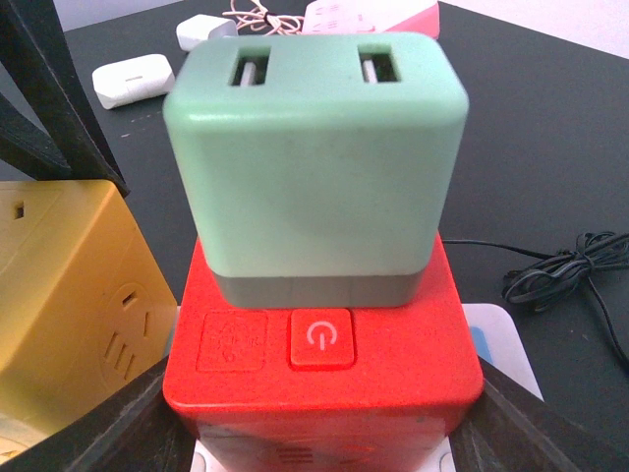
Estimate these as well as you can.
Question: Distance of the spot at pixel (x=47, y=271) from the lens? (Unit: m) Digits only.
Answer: 0.085

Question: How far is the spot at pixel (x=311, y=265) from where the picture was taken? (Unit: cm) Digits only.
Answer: 6.7

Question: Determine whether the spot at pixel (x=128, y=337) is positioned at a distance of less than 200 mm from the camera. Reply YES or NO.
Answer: YES

